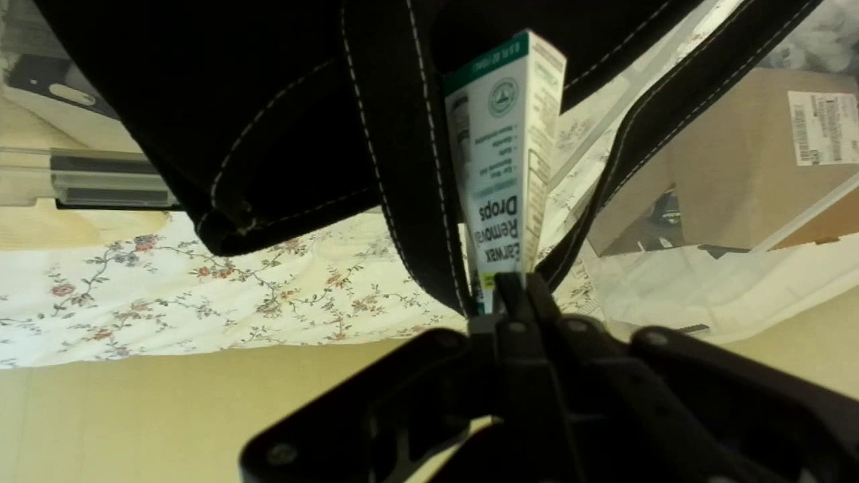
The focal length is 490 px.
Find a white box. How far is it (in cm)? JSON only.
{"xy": [494, 167], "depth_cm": 16.5}
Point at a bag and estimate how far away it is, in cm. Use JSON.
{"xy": [295, 134], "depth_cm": 19.2}
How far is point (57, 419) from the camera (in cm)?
79.2
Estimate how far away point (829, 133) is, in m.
0.655
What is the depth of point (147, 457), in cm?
82.1
